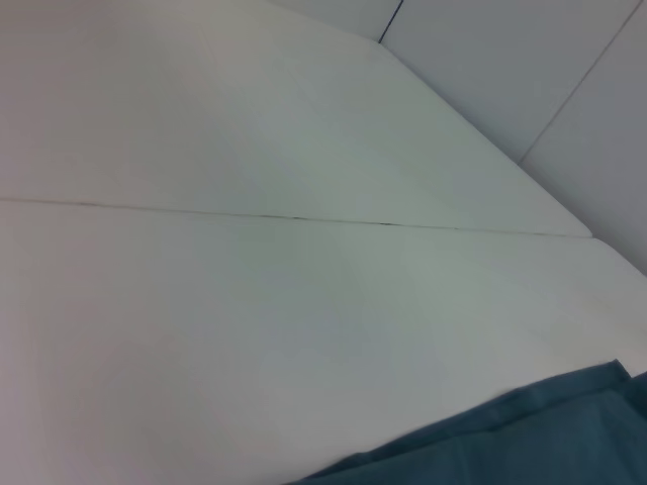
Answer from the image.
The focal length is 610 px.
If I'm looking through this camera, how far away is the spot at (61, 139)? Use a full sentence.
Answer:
In camera coordinates, the spot at (61, 139) has a depth of 44.1 centimeters.
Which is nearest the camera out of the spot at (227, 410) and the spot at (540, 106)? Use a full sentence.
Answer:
Between the spot at (227, 410) and the spot at (540, 106), the lens is nearest to the spot at (227, 410).
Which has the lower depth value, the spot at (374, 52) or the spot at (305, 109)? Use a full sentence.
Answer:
Of the spot at (305, 109) and the spot at (374, 52), the one nearer the lens is the spot at (305, 109).
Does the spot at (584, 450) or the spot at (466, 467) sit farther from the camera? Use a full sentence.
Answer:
Measured from the camera, the farther of the spot at (584, 450) and the spot at (466, 467) is the spot at (584, 450).
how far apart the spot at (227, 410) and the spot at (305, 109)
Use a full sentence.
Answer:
Measured in 3D, the distance from the spot at (227, 410) to the spot at (305, 109) is 48.8 centimeters.
